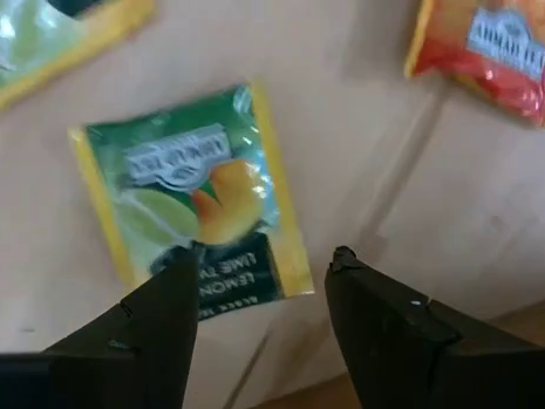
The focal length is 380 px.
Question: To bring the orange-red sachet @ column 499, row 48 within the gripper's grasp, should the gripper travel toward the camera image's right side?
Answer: Yes

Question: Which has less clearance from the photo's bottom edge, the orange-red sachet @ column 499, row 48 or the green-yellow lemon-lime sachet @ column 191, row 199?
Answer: The green-yellow lemon-lime sachet

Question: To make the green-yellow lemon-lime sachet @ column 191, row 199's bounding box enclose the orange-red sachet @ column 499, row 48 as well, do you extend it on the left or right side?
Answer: Right

